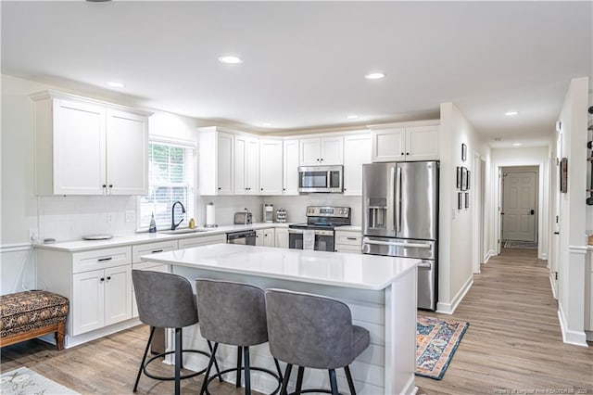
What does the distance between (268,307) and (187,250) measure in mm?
1443

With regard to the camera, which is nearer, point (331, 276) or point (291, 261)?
point (331, 276)

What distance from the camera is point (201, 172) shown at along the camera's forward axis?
5621 millimetres

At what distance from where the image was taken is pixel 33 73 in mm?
3537

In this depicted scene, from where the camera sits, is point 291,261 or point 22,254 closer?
point 291,261

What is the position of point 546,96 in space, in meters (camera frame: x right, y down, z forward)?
(2.73, -1.10, 4.30)

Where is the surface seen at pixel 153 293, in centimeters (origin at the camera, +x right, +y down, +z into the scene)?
(-94, 63, 258)

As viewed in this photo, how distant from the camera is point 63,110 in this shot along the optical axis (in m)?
3.71

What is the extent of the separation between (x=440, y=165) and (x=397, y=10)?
2.72 metres

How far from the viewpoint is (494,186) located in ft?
29.6

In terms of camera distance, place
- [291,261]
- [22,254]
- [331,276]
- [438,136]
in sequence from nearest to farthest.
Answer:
1. [331,276]
2. [291,261]
3. [22,254]
4. [438,136]

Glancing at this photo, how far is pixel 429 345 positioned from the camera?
3.58 meters

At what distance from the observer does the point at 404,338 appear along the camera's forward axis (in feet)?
8.25

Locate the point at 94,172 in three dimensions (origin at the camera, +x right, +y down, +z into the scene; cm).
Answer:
(-205, -25, 398)

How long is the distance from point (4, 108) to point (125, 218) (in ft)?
5.23

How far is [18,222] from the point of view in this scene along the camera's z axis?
3680mm

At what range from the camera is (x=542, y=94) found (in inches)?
165

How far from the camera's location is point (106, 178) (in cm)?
410

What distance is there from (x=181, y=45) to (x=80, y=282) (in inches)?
90.5

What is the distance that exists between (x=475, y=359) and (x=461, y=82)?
2.50m

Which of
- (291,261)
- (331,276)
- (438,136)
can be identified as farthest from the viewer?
(438,136)

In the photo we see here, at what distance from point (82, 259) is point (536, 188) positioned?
38.1ft

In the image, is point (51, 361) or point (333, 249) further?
point (333, 249)
